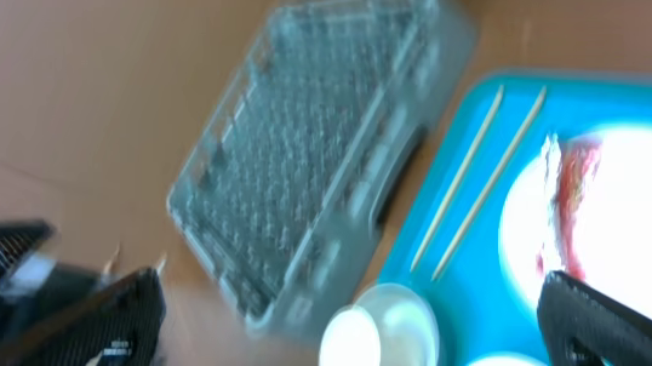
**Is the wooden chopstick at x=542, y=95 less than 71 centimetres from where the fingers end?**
Yes

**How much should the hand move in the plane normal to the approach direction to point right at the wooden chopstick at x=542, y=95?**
Right: 21.2 centimetres, down: 5.8 centimetres

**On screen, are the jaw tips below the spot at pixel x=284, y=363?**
No

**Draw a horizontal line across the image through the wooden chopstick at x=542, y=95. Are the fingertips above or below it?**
Below

